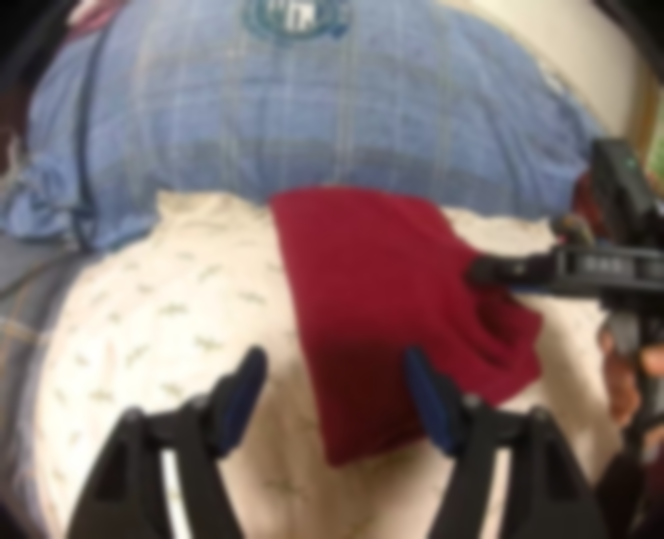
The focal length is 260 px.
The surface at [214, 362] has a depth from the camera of 0.163 m.
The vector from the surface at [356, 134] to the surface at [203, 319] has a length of 0.292 m.
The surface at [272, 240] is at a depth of 0.271 m.
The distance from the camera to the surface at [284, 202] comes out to 0.250 m.
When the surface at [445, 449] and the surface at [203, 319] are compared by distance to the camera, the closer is the surface at [445, 449].
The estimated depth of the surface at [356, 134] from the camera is 0.304 m.
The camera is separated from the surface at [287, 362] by 0.173 m.
